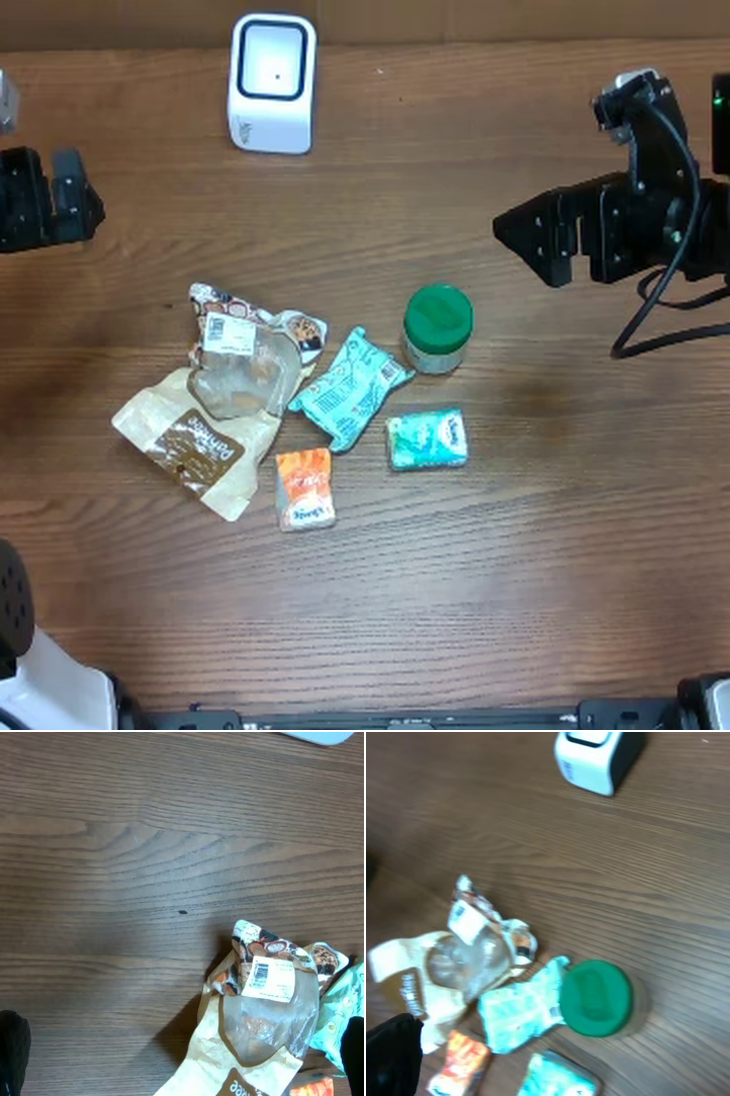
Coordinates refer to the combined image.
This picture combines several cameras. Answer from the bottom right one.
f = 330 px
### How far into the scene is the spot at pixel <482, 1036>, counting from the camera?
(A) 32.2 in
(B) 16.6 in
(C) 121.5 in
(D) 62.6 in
B

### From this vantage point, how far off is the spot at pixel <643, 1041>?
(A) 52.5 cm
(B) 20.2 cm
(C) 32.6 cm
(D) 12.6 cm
C

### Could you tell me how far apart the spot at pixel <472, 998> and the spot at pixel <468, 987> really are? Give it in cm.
1.4 cm

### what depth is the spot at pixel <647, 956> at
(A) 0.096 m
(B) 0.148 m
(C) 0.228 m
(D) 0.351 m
D

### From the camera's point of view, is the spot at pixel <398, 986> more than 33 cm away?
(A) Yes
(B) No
A

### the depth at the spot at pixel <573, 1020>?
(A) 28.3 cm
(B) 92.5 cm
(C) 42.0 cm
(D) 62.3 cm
A

